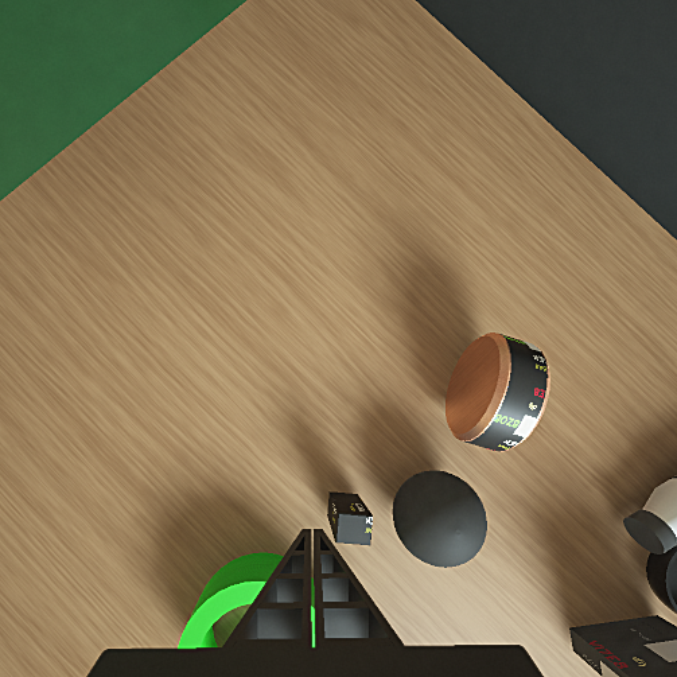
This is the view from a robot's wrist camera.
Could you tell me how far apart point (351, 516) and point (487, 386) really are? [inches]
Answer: around 5.0 in
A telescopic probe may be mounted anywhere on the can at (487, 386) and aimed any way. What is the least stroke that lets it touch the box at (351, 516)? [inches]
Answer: around 3.4 in
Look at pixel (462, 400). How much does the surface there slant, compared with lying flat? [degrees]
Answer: around 90 deg
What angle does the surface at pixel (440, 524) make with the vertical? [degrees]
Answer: around 70 deg
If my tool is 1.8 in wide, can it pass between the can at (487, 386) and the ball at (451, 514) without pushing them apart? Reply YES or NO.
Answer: NO
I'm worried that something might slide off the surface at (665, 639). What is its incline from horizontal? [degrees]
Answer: around 90 deg
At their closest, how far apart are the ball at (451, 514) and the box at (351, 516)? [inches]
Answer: around 0.9 in
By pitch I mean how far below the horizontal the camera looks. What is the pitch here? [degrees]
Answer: around 78 deg
